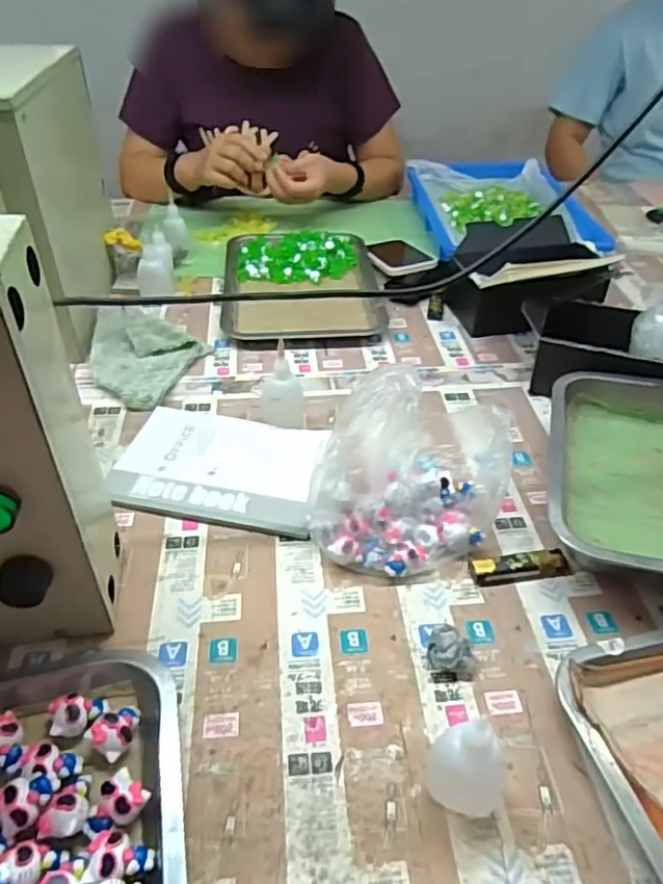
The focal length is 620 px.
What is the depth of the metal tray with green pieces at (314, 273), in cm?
88.1
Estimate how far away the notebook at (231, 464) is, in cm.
59.4
